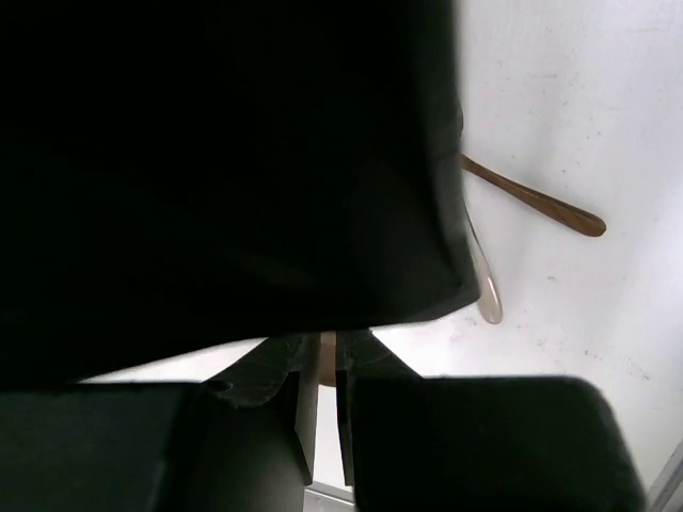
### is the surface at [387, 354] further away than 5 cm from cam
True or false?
true

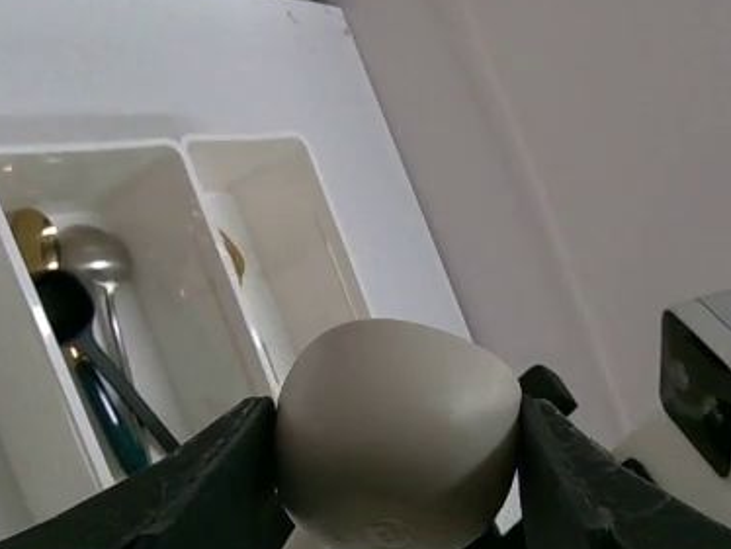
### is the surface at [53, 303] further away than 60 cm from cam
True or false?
false

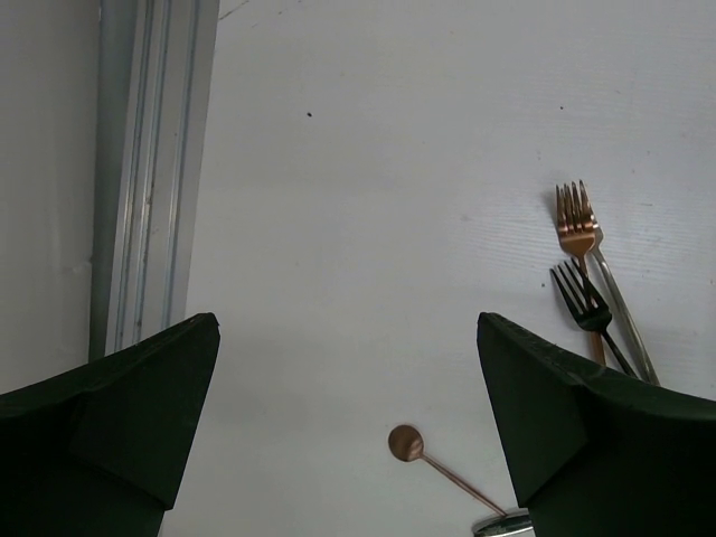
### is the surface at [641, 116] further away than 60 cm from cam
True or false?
false

